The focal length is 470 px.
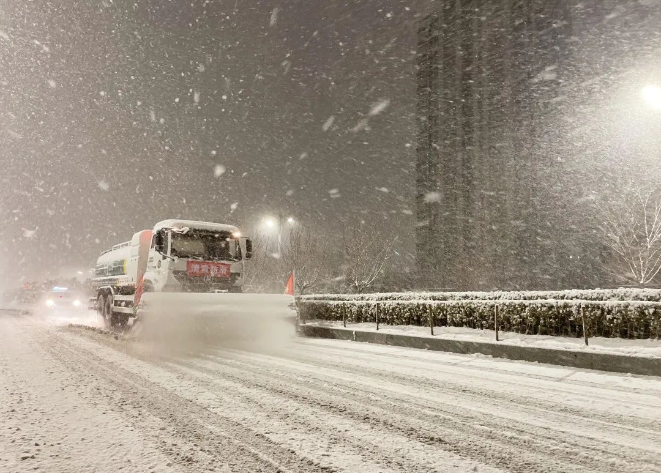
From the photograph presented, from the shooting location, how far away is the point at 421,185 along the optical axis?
236ft

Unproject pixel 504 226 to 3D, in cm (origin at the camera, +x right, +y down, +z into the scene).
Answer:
(2104, -126, 5678)

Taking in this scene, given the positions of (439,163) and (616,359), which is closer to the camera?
(616,359)

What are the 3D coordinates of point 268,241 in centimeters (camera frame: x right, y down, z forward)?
(-536, 42, 4056)

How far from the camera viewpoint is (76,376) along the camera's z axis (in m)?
7.14

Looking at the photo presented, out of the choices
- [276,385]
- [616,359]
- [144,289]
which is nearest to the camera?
[276,385]

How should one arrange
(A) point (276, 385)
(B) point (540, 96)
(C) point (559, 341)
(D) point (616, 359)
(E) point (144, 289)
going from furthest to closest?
(B) point (540, 96) > (E) point (144, 289) > (C) point (559, 341) > (D) point (616, 359) > (A) point (276, 385)

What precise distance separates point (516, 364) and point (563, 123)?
2527 inches

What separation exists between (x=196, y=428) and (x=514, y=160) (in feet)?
211

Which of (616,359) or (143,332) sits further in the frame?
(143,332)

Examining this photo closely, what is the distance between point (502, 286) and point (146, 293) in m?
35.5

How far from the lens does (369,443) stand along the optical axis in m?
4.01

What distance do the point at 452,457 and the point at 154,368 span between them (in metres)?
5.65

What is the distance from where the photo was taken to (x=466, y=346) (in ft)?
34.1

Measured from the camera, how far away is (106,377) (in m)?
6.97

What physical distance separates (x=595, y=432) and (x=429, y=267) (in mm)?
61369

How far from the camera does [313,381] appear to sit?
6.73 m

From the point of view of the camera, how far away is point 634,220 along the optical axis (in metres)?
24.3

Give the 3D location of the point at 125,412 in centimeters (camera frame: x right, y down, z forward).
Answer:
(-219, 189, 503)

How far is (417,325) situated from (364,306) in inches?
96.2

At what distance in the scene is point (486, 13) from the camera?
75.7 meters

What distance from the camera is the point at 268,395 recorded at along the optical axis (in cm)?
580

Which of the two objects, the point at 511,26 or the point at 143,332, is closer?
the point at 143,332
